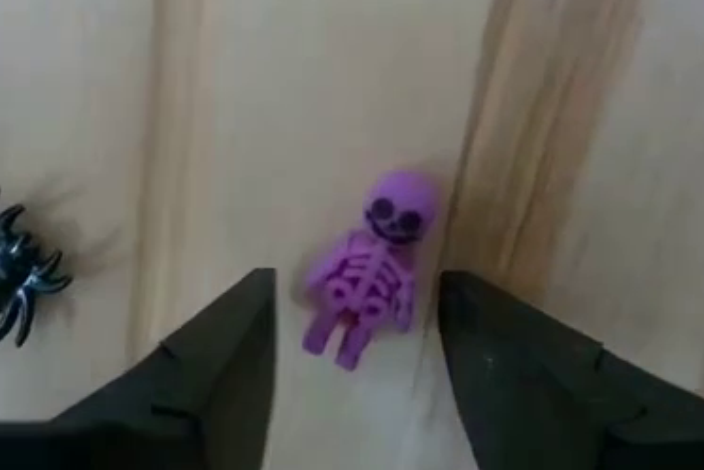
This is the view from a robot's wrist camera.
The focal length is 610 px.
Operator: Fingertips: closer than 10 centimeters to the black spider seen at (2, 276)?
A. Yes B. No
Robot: A
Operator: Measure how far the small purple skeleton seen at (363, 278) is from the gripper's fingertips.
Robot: 1.0 centimeters.
